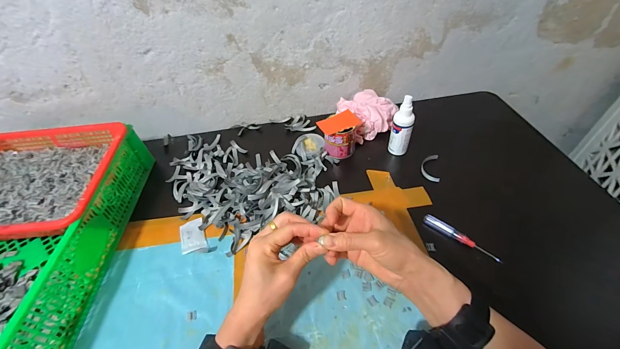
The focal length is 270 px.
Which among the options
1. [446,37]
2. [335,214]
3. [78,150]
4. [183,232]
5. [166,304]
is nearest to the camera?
[335,214]

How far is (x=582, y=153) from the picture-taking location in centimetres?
78.9

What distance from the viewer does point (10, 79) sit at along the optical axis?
0.535 meters

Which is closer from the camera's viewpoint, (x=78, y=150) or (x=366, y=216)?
(x=366, y=216)

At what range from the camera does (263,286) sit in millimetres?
292

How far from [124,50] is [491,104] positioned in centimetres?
82.4

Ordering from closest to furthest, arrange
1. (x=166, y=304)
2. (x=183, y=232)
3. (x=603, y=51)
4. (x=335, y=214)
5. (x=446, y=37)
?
(x=335, y=214) < (x=166, y=304) < (x=183, y=232) < (x=446, y=37) < (x=603, y=51)

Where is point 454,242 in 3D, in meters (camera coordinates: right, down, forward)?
(0.231, 0.108, 0.438)

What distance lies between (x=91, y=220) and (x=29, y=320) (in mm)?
144

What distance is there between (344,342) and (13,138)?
72.1cm

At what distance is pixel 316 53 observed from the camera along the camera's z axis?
23.12 inches

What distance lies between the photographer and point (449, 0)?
54.8cm

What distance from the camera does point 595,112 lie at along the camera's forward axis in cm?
80.0

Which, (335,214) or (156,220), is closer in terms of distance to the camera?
(335,214)

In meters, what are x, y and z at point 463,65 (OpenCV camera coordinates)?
(0.369, -0.264, 0.661)

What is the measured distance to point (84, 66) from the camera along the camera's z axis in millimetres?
538

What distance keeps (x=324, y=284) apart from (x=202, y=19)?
51.2cm

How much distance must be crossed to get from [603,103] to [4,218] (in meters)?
1.414

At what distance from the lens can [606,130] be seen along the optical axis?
71.9cm

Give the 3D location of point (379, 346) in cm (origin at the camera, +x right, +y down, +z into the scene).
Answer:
(8.9, 22.0, 35.1)

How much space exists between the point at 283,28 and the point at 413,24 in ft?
0.899

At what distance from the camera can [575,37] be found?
2.119 ft

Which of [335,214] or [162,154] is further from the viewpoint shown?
[162,154]
